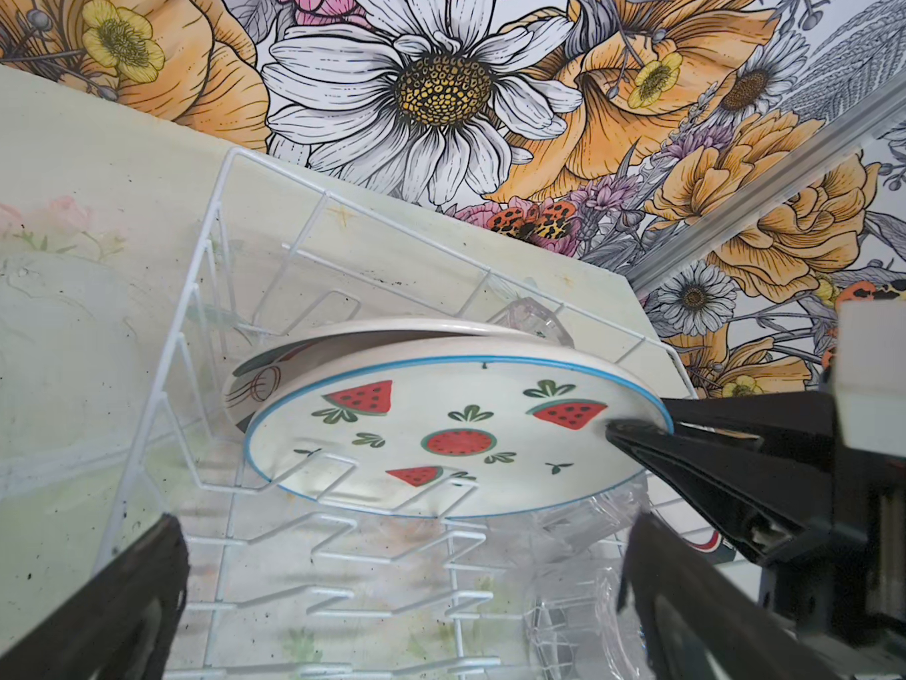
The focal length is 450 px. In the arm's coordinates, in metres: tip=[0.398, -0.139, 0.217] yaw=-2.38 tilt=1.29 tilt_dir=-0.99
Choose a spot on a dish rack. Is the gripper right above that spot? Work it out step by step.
Dish rack: at (259, 290)
Where the gripper would land: (183, 667)
Gap right in the picture ≈ -0.015 m, ignoring height (the point only appears right of the landing spot because of the viewpoint)
Gap up in the picture ≈ 0.222 m
Picture right, in the arm's axes = (cos(yaw), sin(yaw)) = (cos(-2.38), sin(-2.38)) = (-0.724, -0.690)
Picture up, in the arm's axes = (-sin(yaw), cos(yaw)) = (0.690, -0.724)
Move = gap right × picture right + gap up × picture up = -0.015 × (-0.724, -0.690) + 0.222 × (0.690, -0.724) = (0.164, -0.150) m
Goal = tip + move = (0.398, -0.139) + (0.164, -0.150) = (0.562, -0.289) m
Distance to move = √(0.164² + (-0.150)²) = 0.222 m
Lined up (within 0.02 m)? 0.222 ≥ 0.02, so no
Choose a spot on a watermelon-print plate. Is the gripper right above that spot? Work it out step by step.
Watermelon-print plate: at (490, 409)
Where the gripper would land: (183, 667)
Gap right in the picture ≈ 0.079 m
Gap up in the picture ≈ 0.078 m
Picture right, in the arm's axes = (cos(yaw), sin(yaw)) = (cos(-2.38), sin(-2.38)) = (-0.724, -0.690)
Picture up, in the arm's axes = (-sin(yaw), cos(yaw)) = (0.690, -0.724)
Move = gap right × picture right + gap up × picture up = 0.079 × (-0.724, -0.690) + 0.078 × (0.690, -0.724) = (-0.003, -0.111) m
Goal = tip + move = (0.398, -0.139) + (-0.003, -0.111) = (0.395, -0.250) m
Distance to move = √((-0.003)² + (-0.111)²) = 0.111 m
Lined up (within 0.02 m)? 0.111 ≥ 0.02, so no
